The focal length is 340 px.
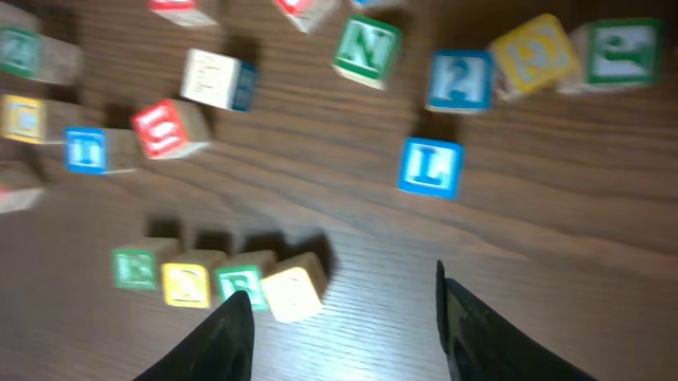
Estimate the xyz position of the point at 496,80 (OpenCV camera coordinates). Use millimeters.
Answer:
(91, -61, 193)

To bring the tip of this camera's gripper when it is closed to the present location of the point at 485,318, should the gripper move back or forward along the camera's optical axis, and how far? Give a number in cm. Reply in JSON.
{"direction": "back", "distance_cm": 2.4}

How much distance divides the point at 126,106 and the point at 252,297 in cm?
16.8

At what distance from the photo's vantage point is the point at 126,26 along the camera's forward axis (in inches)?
9.59

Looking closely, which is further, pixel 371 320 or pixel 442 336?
pixel 371 320

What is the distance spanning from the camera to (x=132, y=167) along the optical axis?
9.92 inches

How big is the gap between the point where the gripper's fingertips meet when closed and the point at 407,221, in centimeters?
13.7

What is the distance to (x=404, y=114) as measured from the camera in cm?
21.5

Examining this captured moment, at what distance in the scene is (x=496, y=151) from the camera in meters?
0.208

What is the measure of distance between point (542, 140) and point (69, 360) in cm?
40.2

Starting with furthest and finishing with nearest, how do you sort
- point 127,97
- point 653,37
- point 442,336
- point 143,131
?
1. point 127,97
2. point 143,131
3. point 653,37
4. point 442,336

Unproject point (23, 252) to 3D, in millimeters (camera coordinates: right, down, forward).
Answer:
(-262, 53, 286)

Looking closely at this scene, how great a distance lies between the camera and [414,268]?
0.741ft

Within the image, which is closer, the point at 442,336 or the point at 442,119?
the point at 442,336

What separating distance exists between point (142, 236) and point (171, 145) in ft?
0.302

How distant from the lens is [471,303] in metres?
0.077

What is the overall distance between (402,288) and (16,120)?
0.287 meters

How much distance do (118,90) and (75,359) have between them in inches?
9.03

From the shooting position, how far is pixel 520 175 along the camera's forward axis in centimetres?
20.7

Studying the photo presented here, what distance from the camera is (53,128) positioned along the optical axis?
0.787 ft

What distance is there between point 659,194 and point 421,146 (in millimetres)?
142

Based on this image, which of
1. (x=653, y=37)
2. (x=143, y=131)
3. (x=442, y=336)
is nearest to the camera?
(x=442, y=336)

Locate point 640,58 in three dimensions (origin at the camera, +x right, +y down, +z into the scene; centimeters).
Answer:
(14.5, -6.2, 16.2)

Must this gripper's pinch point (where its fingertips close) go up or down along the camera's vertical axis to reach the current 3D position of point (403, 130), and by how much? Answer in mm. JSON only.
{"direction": "up", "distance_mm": 72}

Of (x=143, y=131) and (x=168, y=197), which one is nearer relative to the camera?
(x=143, y=131)

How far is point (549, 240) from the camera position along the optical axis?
0.684 ft

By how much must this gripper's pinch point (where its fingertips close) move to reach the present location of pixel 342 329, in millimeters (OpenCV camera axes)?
(5, 64, 146)
